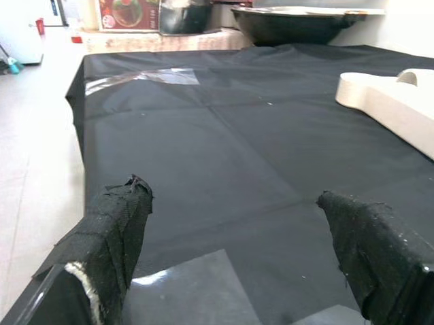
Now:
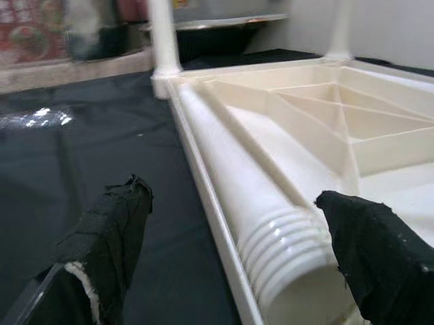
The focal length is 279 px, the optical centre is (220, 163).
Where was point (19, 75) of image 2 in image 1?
[114, 40]
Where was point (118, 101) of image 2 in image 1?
[233, 72]
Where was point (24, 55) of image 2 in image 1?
[119, 21]
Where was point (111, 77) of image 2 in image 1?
[211, 51]
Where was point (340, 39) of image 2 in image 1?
out of view
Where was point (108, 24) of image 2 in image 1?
[196, 1]
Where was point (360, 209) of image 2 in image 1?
on the gripper
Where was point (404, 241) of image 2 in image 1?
on the gripper
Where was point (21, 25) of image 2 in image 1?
out of view
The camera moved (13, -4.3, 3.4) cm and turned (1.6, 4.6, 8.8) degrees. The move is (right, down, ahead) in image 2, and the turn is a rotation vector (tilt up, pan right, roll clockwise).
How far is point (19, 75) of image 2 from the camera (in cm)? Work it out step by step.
Match in image 1: (114, 40)
Lens distortion: small
Without the rotation = (114, 40) rotated by (-1.6, -4.6, -8.8) degrees = (71, 65)
Shift in x = 71 - 19 = 52 px
Pixels from centre = 71 - 220 = -149 px
Depth = (focal length · move right - pixels from centre · move ahead) / shift = (279 · 13 - (-149) · 3.4) / 52 = (3627 - (-506.6)) / 52 = 4133.6 / 52 = 79.5 cm
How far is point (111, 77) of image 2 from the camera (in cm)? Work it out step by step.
Match in image 1: (211, 51)
Lens distortion: small
Without the rotation = (211, 51) rotated by (-1.6, -4.6, -8.8) degrees = (172, 63)
Shift in x = 172 - 111 = 61 px
Pixels from centre = 172 - 220 = -48 px
Depth = (focal length · move right - pixels from centre · move ahead) / shift = (279 · 13 - (-48) · 3.4) / 61 = (3627 - (-163.2)) / 61 = 3790.2 / 61 = 62.1 cm
